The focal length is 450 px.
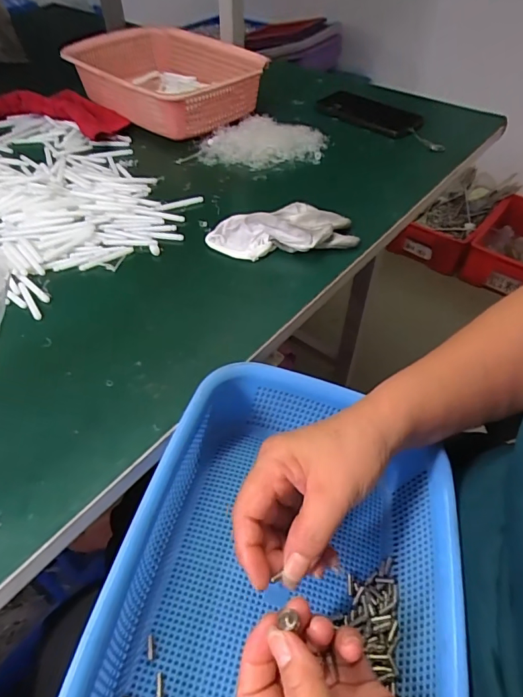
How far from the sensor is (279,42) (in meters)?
1.491

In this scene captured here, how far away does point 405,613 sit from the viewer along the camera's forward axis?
12.61 inches

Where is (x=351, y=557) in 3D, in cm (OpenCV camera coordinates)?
(7.1, 16.6, 35.5)

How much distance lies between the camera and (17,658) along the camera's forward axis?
655mm

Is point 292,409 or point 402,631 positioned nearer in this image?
point 402,631

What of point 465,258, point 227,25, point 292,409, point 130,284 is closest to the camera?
point 292,409

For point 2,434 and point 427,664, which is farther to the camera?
point 2,434

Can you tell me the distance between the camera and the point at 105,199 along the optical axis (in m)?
0.524

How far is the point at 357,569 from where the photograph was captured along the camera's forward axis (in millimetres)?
348

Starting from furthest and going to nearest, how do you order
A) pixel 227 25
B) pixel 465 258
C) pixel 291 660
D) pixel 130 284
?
pixel 465 258
pixel 227 25
pixel 130 284
pixel 291 660

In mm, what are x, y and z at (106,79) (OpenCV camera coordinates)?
(-216, -374, 623)

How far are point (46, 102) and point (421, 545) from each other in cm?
76.5

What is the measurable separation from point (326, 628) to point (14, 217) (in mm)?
510

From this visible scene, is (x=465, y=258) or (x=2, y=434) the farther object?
(x=465, y=258)

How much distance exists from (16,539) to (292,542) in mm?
177

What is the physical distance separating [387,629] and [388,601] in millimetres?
19

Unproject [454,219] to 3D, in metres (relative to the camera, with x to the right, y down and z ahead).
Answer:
(0.647, -0.431, 1.501)

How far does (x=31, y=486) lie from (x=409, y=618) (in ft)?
0.922

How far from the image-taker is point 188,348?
1.274ft

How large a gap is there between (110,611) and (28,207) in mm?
448

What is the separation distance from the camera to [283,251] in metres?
0.477

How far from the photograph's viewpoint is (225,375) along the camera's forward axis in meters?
0.361

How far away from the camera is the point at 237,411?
15.68 inches
